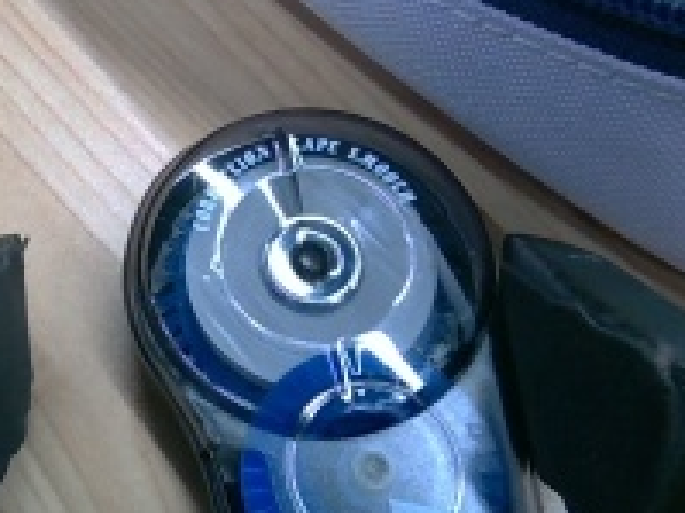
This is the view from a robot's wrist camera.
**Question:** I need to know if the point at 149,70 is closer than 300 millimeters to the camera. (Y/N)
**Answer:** Y

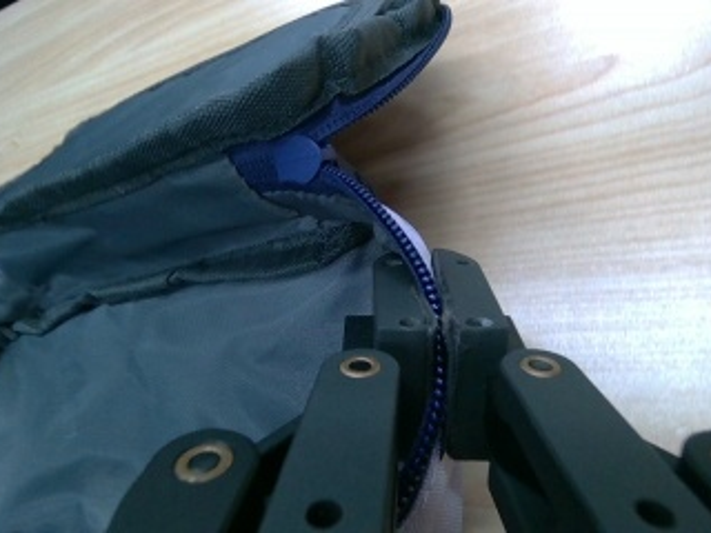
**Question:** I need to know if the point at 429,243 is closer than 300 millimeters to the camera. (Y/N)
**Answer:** Y

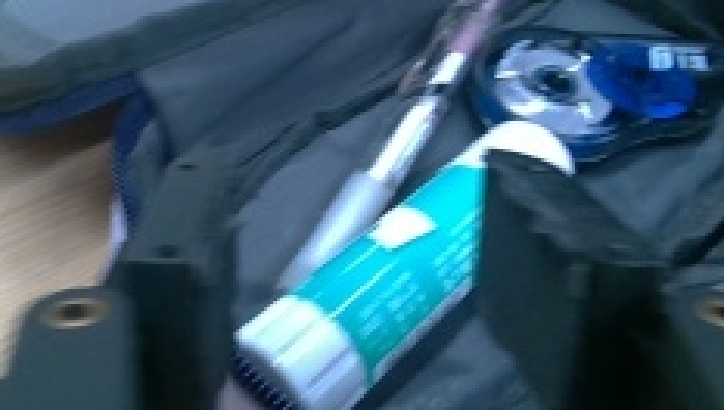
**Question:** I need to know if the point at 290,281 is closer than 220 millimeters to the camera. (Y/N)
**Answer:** Y

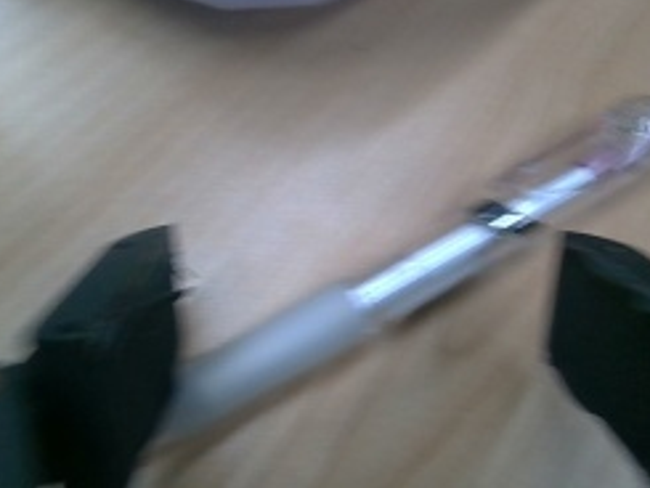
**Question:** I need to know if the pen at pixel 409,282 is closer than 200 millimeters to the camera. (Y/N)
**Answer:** Y

